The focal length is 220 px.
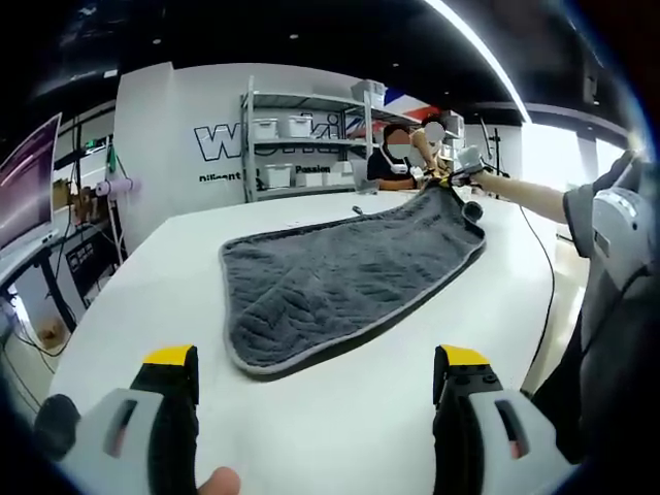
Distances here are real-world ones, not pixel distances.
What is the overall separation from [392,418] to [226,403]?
11.9 cm

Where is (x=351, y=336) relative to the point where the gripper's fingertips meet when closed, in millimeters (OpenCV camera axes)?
(23, 24, 55)

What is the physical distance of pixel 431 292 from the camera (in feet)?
0.840

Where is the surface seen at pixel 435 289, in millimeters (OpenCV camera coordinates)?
(145, 51, 263)

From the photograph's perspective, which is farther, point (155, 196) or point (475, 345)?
point (155, 196)

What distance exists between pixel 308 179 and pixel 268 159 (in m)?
0.734

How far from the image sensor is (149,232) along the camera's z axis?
82.14 inches

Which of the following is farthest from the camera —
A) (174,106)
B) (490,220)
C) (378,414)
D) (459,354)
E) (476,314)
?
(174,106)

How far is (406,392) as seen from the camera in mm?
129

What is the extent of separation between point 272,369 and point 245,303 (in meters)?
0.093

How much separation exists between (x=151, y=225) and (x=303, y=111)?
2.759 metres

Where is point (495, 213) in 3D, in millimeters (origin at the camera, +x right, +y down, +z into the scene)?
(789, -173, 790)

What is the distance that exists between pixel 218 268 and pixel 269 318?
8.79 inches

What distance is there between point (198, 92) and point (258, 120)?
1.167 m

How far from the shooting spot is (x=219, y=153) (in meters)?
2.519

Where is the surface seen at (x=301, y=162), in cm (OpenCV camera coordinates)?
(-39.5, -136.1, 315.6)

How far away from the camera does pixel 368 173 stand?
6.066 ft

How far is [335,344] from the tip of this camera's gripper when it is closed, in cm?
7.1

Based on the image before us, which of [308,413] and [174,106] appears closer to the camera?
[308,413]

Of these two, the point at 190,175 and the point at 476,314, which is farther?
the point at 190,175

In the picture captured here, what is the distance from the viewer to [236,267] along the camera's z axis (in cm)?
30.6

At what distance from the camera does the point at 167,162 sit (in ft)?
6.883

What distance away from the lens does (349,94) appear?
10.602ft

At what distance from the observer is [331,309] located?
0.212 meters

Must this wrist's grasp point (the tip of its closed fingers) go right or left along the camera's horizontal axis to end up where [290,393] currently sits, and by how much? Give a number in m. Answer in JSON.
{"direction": "left", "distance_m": 0.025}

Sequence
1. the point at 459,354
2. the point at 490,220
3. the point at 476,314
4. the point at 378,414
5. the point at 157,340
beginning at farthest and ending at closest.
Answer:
the point at 490,220 → the point at 476,314 → the point at 157,340 → the point at 378,414 → the point at 459,354

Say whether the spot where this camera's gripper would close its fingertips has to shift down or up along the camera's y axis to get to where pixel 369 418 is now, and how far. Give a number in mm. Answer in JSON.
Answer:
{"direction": "down", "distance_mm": 61}
